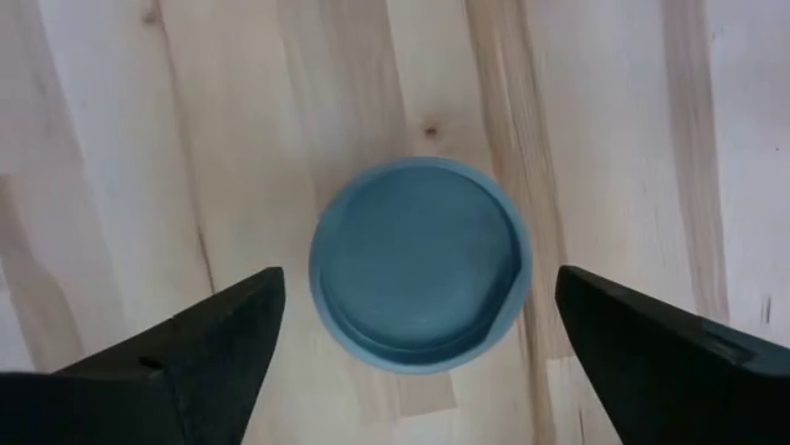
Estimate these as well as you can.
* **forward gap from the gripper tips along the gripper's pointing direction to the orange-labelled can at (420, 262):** 0.009m
